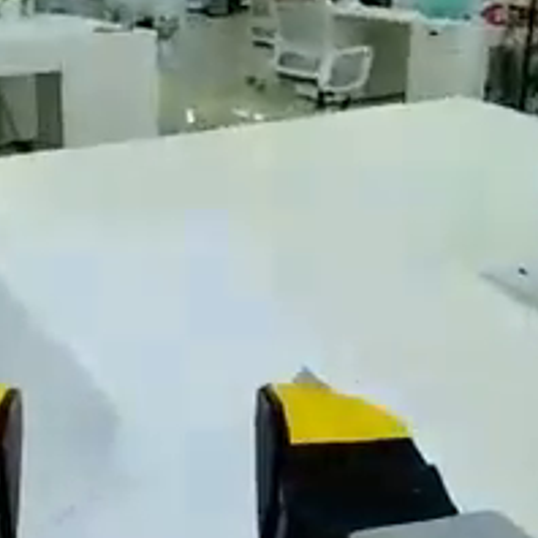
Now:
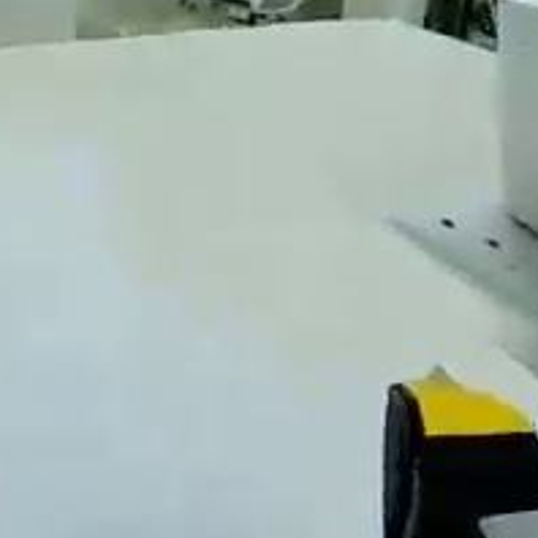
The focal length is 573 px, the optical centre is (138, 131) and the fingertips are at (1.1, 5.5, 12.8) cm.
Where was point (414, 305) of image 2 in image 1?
[495, 335]
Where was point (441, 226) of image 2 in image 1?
[518, 274]
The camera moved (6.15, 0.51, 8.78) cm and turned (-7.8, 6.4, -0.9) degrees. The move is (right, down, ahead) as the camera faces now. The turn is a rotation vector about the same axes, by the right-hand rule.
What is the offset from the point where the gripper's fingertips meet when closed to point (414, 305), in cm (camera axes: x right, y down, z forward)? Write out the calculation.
Same point in image 1: (495, 335)
Lens distortion: too large to triangulate
Depth by eye ≈ 24.3 cm
Right of the camera ≈ 13.2 cm
Down from the camera ≈ 8.4 cm
From the fingertips = (right, down, depth) - fingertips = (13.2, 8.4, 24.3) - (1.1, 5.5, 12.8) = (12.1, 2.9, 11.5) cm
Between the fingers? no
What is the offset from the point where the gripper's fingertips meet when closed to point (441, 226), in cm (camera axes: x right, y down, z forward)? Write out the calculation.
Same point in image 1: (518, 274)
Lens distortion: too large to triangulate
Depth by eye ≈ 30.8 cm
Right of the camera ≈ 18.3 cm
Down from the camera ≈ 5.8 cm
From the fingertips = (right, down, depth) - fingertips = (18.3, 5.8, 30.8) - (1.1, 5.5, 12.8) = (17.2, 0.3, 18.0) cm
Between the fingers? no
